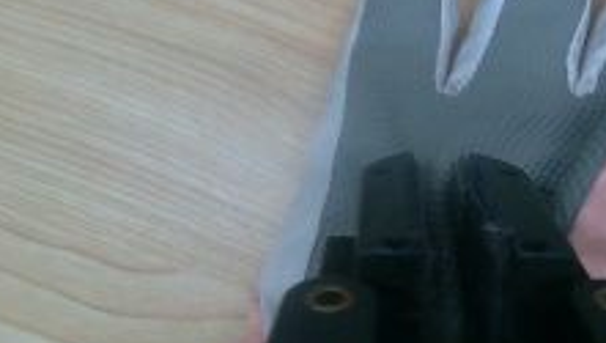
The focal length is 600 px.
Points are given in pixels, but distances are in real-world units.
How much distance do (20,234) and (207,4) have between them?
3.05 inches

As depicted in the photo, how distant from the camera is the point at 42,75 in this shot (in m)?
0.171

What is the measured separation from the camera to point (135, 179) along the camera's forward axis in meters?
0.151

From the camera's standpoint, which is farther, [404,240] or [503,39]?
[503,39]

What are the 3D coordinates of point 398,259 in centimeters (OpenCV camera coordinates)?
(1.2, 1.1, 7.6)

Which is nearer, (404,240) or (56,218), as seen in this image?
(404,240)

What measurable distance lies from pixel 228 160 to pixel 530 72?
2.95 inches

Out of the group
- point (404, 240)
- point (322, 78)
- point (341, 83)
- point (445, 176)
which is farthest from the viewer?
point (322, 78)

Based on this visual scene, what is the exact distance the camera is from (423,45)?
13.6cm

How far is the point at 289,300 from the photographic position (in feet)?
0.236

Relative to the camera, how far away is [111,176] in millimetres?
153

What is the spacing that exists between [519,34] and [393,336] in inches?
3.57

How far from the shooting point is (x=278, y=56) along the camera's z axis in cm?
16.2

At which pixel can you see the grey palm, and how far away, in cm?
[500,111], 12.8 cm

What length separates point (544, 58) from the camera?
0.435 ft

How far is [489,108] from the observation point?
0.423ft

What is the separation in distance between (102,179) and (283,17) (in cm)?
6.4

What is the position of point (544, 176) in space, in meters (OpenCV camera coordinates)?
(0.049, 0.001, 0.116)
